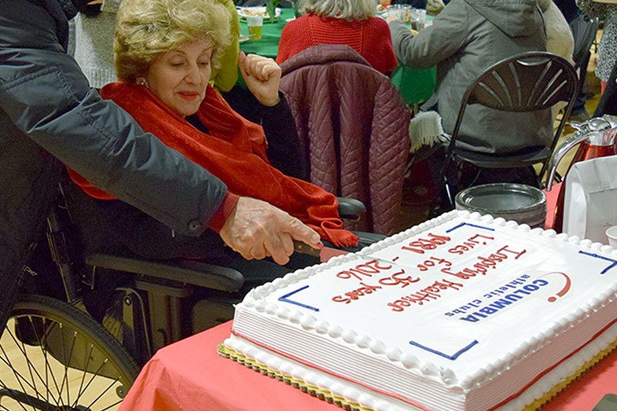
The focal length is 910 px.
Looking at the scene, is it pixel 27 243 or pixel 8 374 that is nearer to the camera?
pixel 27 243

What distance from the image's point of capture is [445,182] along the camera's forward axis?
3481 mm

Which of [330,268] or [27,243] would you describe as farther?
[27,243]

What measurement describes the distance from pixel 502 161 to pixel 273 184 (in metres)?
1.61

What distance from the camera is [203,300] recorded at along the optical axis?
1.71 metres

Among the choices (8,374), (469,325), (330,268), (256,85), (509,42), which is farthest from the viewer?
(509,42)

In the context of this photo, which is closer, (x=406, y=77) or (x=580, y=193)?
(x=580, y=193)

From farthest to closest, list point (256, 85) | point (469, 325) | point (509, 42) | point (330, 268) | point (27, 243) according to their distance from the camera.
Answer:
1. point (509, 42)
2. point (256, 85)
3. point (27, 243)
4. point (330, 268)
5. point (469, 325)

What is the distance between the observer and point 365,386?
3.60 feet

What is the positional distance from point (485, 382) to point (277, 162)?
134 centimetres

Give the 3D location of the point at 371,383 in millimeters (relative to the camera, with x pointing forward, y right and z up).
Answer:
(1087, 73, -209)

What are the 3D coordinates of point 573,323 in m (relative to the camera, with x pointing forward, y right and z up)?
(1.18, 0.33, -0.15)

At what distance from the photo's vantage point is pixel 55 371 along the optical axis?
110 inches

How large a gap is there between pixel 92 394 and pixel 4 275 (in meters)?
1.03

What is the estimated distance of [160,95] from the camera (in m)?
1.96

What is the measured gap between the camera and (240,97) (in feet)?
8.42

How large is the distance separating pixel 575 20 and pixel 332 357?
4.46 metres

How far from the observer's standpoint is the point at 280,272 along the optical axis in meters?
1.95

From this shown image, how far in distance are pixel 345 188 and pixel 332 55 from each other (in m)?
0.50

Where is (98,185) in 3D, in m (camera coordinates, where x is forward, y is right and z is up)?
(1.47, -0.34, 0.03)

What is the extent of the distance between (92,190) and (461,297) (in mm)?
821

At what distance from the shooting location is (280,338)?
3.87ft

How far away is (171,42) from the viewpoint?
6.22ft
